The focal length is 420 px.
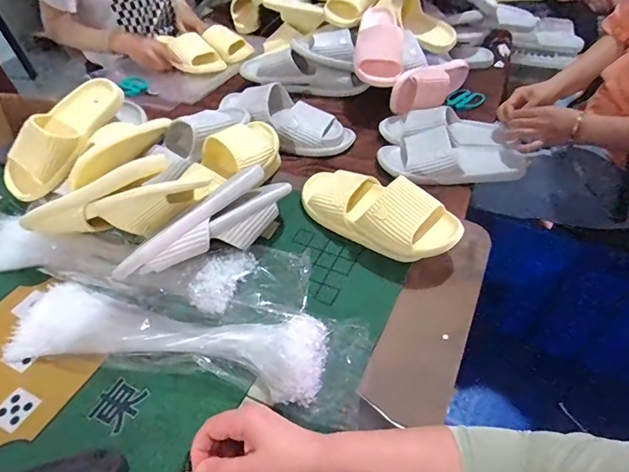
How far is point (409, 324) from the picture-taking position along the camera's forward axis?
581 mm

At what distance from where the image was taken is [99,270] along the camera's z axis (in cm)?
66.9

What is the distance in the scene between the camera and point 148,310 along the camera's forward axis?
61.9cm

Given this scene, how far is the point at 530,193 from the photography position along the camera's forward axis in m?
0.824

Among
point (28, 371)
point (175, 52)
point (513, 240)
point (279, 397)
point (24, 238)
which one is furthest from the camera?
point (175, 52)

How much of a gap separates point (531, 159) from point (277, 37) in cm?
73.9

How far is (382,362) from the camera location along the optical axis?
54.4 centimetres

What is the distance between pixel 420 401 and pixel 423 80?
66.3cm

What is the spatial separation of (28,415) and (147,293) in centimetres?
19.7

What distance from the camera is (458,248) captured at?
0.631 meters

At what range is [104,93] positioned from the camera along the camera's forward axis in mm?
797

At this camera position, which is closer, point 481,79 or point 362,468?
point 362,468

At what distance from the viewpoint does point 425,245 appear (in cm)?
59.5

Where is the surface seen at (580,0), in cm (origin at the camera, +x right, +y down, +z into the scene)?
(110.9, -98.3, 165.2)

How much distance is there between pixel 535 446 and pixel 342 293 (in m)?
0.312

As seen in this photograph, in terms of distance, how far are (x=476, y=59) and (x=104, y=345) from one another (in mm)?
1153

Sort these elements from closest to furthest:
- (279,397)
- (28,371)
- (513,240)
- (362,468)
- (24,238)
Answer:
(362,468), (279,397), (28,371), (24,238), (513,240)

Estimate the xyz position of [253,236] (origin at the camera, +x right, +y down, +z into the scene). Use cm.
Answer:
(-9.4, 0.1, 66.3)

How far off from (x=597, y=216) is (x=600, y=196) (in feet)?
0.160

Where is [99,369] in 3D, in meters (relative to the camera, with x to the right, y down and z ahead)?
(-0.284, 0.179, 0.581)

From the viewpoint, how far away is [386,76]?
0.900 meters

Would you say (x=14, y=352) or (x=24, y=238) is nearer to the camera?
(x=14, y=352)

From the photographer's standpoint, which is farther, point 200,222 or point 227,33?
point 227,33
